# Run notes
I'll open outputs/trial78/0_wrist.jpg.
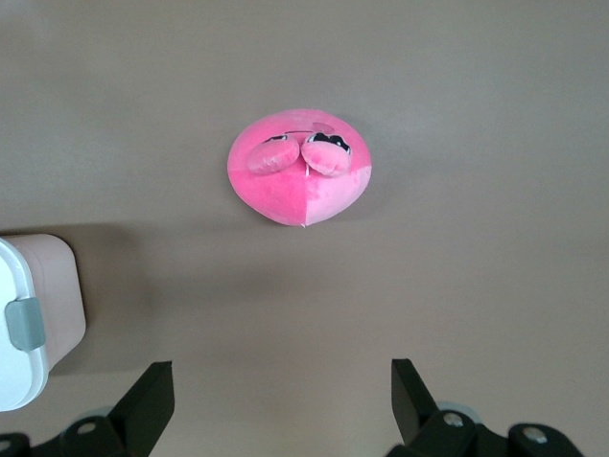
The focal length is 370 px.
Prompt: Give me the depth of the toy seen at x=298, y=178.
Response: about 17 inches

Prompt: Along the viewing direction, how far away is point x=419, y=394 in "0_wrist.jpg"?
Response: about 5 inches

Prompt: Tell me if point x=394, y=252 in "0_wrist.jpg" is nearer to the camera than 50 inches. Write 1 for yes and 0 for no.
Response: 1

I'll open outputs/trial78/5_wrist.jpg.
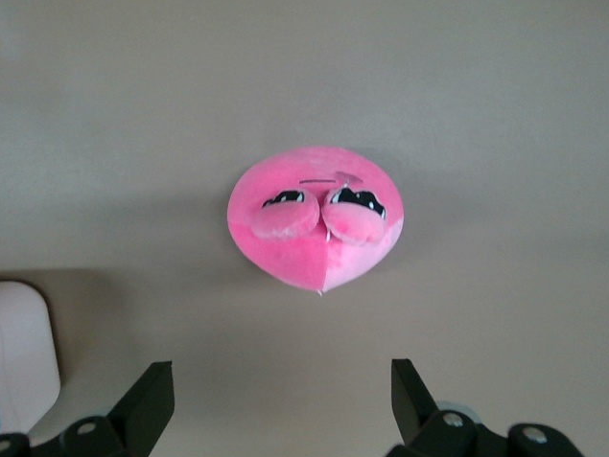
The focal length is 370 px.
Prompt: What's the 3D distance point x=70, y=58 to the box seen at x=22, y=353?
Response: about 14 inches

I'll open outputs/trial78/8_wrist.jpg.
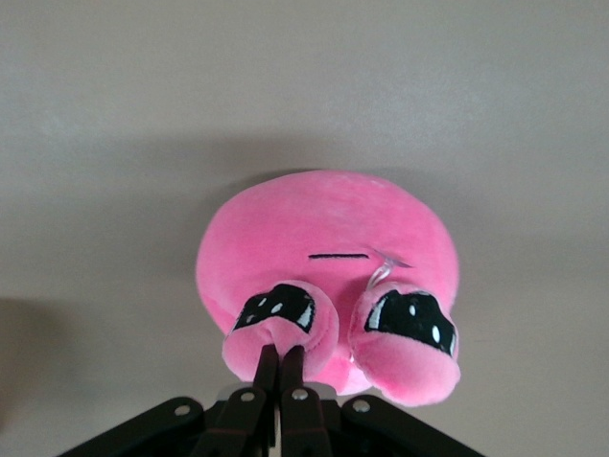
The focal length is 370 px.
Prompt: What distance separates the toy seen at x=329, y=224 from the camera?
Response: about 9 inches

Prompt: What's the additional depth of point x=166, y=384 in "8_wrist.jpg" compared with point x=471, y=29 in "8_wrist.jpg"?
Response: about 4 inches

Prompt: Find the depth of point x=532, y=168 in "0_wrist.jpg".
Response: about 22 inches

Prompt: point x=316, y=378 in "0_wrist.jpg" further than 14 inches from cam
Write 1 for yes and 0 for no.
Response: 1

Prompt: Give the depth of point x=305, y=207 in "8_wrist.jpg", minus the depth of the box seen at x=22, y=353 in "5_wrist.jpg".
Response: -9 inches

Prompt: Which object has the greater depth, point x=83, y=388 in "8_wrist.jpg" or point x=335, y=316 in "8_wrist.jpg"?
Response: point x=83, y=388 in "8_wrist.jpg"

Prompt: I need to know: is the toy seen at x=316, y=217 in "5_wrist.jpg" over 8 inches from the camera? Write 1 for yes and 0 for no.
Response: 1

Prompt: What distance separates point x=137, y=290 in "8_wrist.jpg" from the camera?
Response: about 15 inches

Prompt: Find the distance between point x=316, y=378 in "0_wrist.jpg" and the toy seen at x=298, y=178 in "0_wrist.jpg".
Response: about 15 inches

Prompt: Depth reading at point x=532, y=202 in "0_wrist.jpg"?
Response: about 22 inches

